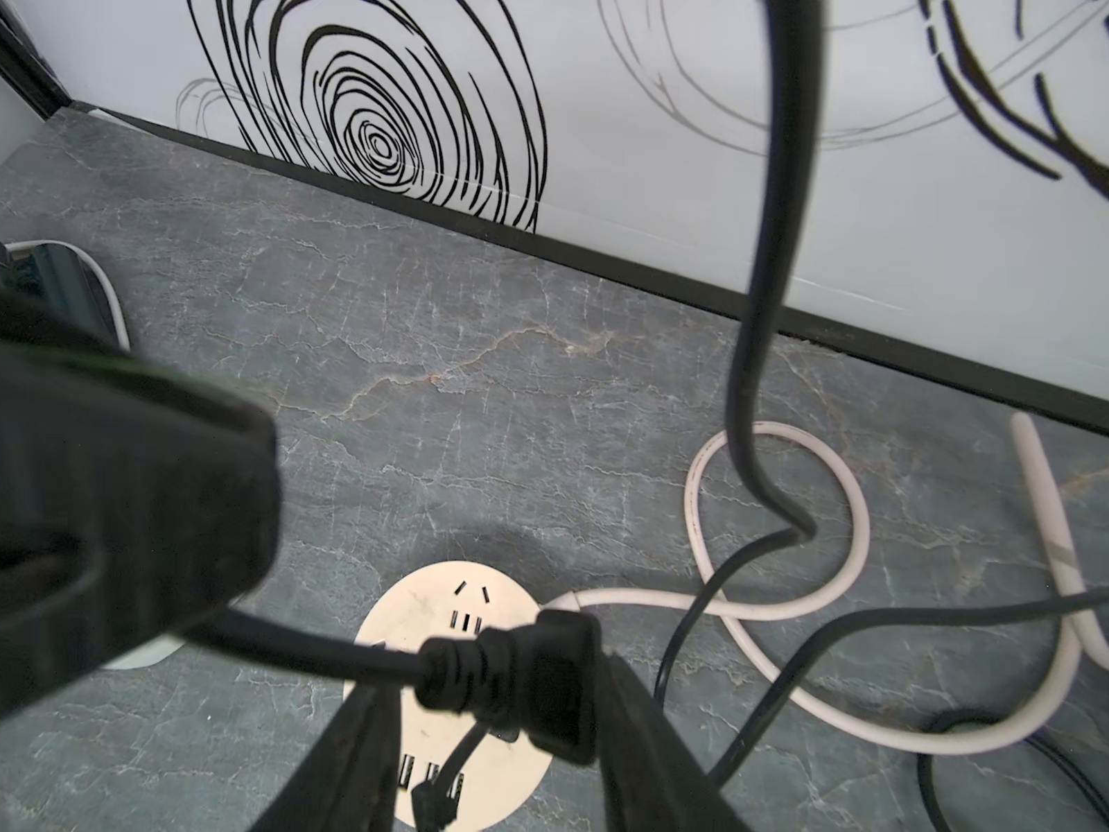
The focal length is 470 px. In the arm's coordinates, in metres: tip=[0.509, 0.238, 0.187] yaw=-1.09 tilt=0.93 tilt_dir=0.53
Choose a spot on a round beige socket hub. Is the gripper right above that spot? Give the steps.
Round beige socket hub: pixel (421, 611)
Going straight down, the gripper lands at: (500, 679)
Offset right in the picture ≈ -0.050 m
Offset up in the picture ≈ 0.025 m
Picture right, in the arm's axes = (cos(yaw), sin(yaw)) = (cos(-1.09), sin(-1.09)) = (0.462, -0.887)
Picture up, in the arm's axes = (-sin(yaw), cos(yaw)) = (0.887, 0.462)
Move = offset right · picture right + offset up · picture up = -0.050 · (0.462, -0.887) + 0.025 · (0.887, 0.462) = (-0.001, 0.056) m
Target = tip + move = (0.509, 0.238) + (-0.001, 0.056) = (0.508, 0.294) m
Distance to move = √((-0.001)² + 0.056²) = 0.056 m
Lined up (within 0.02 m)? 0.056 ≥ 0.02, so no
